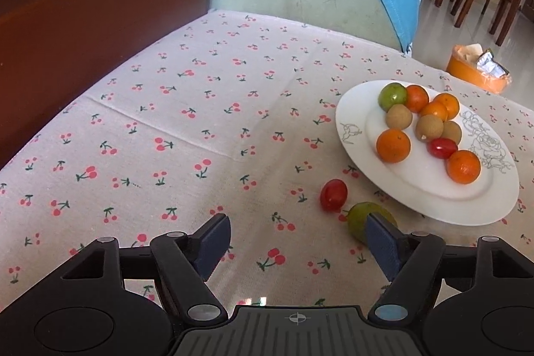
- Which way should a virtual pan shift the view, left or right, so that the green fruit at (358, 210) drifts toward the centre?
- Right
- If something struck the orange fruit at (394, 146) on its left as seen in the photo, would the orange fruit at (394, 146) move toward the edge or the middle of the frame?
- The edge
